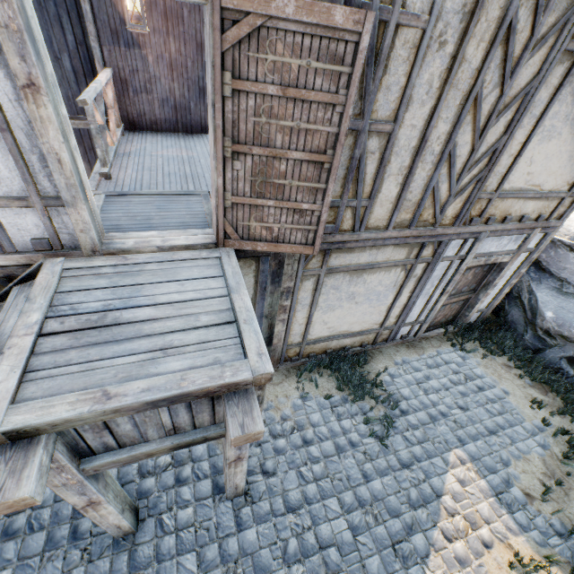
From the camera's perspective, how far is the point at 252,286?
4.11m

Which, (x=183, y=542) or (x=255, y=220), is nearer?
(x=255, y=220)

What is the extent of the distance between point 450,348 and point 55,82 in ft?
26.2

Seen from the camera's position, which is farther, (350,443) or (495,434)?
(495,434)

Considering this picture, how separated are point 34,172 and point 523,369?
9165 millimetres

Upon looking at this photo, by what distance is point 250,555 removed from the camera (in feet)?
12.0

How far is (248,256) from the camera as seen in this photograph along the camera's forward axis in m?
3.70

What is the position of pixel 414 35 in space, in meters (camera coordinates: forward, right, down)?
(2.72, 1.21, -2.38)

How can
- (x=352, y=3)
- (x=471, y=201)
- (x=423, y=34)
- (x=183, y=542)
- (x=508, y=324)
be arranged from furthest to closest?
(x=508, y=324), (x=471, y=201), (x=183, y=542), (x=423, y=34), (x=352, y=3)

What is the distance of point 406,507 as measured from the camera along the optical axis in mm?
4285

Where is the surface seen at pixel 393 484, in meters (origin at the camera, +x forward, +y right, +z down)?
(4.49, 1.66, 3.09)

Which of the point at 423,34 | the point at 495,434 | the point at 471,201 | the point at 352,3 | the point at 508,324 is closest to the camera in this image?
the point at 352,3

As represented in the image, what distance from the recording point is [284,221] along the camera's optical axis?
324 cm

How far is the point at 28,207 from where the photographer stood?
2615mm

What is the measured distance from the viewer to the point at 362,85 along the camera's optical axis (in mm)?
2865

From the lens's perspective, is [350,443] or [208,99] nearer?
[208,99]

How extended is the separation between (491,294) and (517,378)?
192 centimetres

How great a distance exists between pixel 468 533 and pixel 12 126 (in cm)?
704

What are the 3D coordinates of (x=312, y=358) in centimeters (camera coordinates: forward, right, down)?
(592, 53, 147)

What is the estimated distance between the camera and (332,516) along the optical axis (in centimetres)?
409

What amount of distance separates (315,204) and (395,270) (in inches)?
97.8

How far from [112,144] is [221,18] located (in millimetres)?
4160

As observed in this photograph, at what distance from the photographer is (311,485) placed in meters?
4.34
